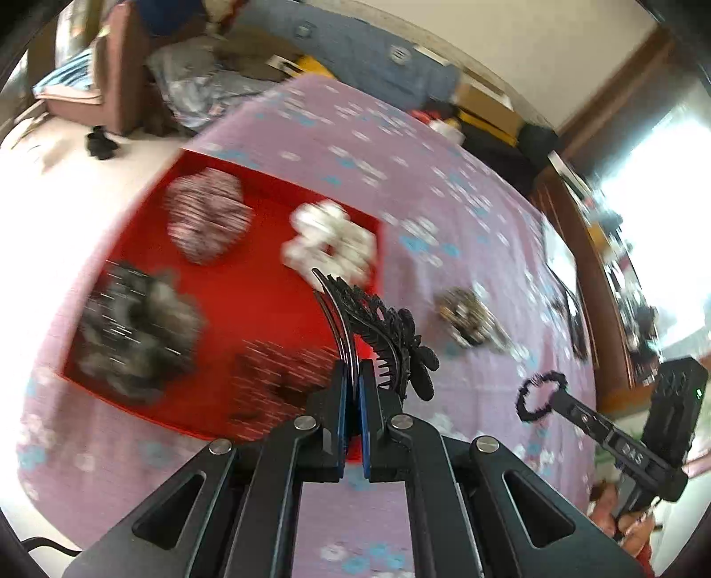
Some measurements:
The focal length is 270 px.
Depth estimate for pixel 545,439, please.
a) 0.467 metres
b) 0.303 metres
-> b
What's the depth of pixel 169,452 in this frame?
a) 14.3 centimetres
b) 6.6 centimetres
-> a
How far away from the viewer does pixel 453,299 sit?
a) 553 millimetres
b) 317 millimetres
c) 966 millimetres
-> b
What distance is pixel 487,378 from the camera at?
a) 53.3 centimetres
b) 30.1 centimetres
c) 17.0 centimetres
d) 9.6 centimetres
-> b
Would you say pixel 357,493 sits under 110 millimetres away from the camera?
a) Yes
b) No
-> b
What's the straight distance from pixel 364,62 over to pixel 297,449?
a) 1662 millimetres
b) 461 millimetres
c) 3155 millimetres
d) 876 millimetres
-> a
